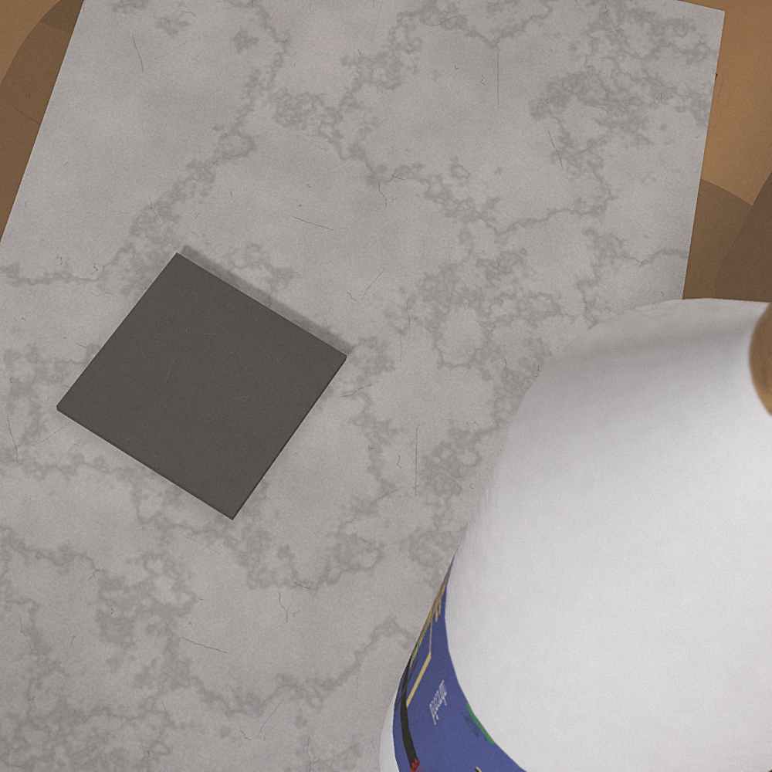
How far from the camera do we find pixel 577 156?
630 millimetres

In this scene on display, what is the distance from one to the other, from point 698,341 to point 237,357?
1.004 ft

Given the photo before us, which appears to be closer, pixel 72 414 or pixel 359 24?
pixel 72 414

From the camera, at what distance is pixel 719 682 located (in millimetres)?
300

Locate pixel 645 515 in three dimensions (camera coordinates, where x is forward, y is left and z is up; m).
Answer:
(0.291, -0.044, -0.022)

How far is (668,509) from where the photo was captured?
0.287 metres

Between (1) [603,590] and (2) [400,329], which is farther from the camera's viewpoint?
(2) [400,329]

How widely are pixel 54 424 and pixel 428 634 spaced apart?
0.192 m

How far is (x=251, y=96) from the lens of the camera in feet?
2.055

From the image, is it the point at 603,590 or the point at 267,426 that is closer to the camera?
the point at 603,590

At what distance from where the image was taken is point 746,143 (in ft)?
2.100

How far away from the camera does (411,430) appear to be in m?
0.579

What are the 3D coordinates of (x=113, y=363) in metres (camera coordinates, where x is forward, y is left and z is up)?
(0.574, 0.091, 0.008)

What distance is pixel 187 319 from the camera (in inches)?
22.95

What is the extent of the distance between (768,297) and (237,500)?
205 mm

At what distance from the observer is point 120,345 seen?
0.577m

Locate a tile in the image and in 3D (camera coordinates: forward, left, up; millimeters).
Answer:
[202,385], at (574, 61, 0)

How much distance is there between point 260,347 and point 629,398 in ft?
0.973
